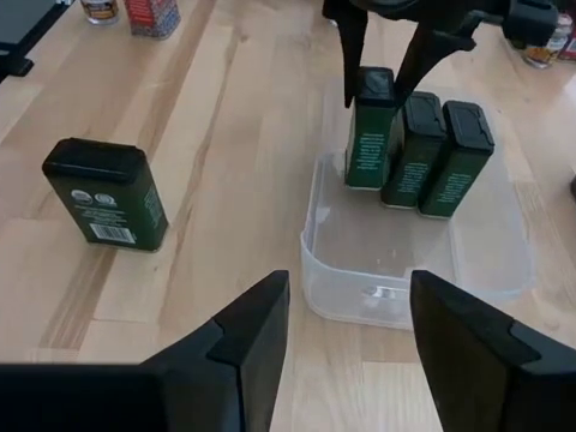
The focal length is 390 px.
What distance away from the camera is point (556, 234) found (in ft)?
1.10

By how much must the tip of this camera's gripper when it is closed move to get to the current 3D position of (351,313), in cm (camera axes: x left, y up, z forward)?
(-2.8, -5.2, 17.0)

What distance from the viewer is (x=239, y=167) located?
0.37 meters

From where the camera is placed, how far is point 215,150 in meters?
0.38

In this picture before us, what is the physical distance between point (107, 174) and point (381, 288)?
0.18 meters

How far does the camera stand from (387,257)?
0.31m

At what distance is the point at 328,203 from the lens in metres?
0.34

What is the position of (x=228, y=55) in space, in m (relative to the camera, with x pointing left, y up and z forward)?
(0.072, 0.197, 0.482)

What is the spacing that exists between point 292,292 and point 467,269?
14.5 cm

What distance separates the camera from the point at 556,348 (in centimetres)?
6.0

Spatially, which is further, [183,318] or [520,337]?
[183,318]

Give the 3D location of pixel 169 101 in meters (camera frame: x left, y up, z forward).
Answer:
(0.125, 0.122, 0.421)

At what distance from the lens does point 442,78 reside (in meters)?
0.48

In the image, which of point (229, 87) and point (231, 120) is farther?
point (229, 87)

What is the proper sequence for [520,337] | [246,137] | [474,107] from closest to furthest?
[520,337]
[474,107]
[246,137]

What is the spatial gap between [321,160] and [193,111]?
14.7cm

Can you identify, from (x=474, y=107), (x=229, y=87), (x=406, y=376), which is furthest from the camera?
(x=229, y=87)

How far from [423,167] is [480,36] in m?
0.38

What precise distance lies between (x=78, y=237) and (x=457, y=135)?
0.30 metres

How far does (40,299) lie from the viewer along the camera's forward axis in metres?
0.28

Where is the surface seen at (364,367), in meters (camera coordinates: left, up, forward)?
(-0.052, -0.102, 0.258)

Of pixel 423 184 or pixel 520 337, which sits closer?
pixel 520 337

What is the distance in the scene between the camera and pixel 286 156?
0.38m

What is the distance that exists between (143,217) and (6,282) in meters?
0.11

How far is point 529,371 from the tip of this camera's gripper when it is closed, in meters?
0.06

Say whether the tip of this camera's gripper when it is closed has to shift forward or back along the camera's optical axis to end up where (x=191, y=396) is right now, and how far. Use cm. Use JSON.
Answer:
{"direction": "back", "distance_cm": 6.6}

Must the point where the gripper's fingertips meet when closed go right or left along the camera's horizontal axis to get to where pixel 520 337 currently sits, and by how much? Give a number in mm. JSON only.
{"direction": "right", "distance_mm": 22}
